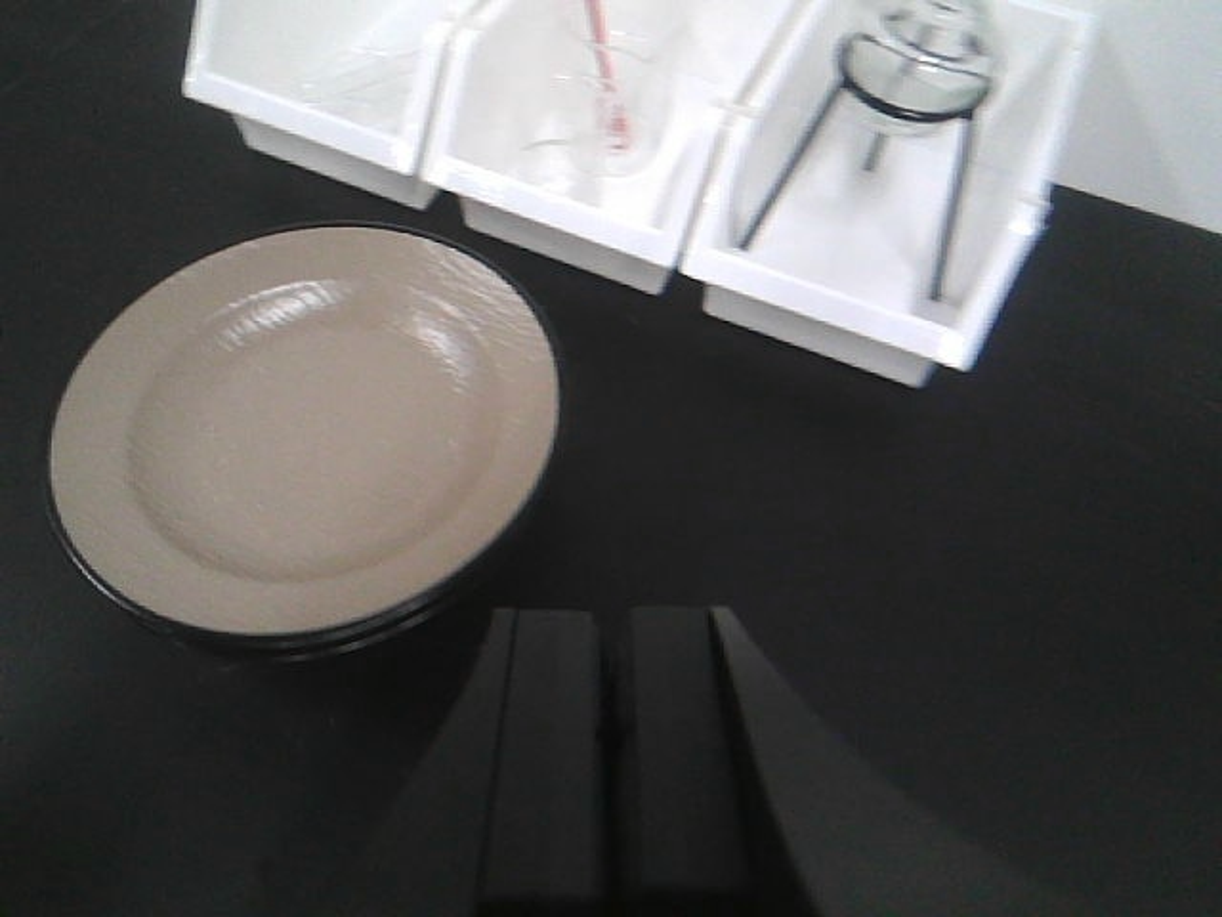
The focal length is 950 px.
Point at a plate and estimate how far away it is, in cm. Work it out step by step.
Location: (308, 428)
Edge pixels: (52, 435), (554, 435)
Apparent span = 554 − 52 = 502 px
Real span ≈ 21.5 cm
Depth = focal length × real span ÷ apparent span = 950 × 21.5 ÷ 502 = 40.7 cm
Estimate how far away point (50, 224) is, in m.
0.572
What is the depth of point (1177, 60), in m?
0.553
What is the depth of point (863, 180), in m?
0.626
